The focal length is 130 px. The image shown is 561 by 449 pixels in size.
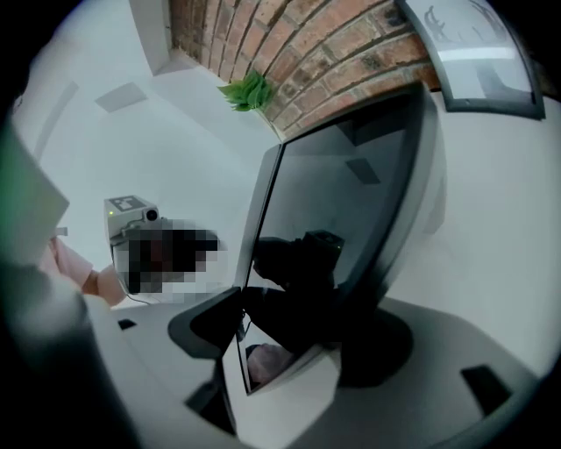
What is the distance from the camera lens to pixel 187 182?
40.6 cm

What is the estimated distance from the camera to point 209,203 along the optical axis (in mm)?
455

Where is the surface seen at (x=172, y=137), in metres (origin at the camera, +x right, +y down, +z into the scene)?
(-0.404, -0.305, 0.340)

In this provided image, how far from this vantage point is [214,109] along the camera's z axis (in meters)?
0.369

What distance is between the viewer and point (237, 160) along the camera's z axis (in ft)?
1.520

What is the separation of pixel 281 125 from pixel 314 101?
0.656 ft

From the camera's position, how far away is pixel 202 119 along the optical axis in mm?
366

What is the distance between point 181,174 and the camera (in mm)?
391

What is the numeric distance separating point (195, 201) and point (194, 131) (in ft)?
0.853

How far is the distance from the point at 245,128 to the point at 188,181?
11.72 inches

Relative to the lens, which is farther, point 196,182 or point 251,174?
point 251,174

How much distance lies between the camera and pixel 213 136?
15.80 inches

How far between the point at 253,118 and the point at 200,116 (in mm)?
205

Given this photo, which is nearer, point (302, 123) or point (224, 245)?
point (302, 123)

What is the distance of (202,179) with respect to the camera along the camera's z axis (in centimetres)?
42.6

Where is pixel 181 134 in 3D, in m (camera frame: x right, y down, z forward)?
(-0.372, -0.314, 0.351)

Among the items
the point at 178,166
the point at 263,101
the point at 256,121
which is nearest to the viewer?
the point at 263,101
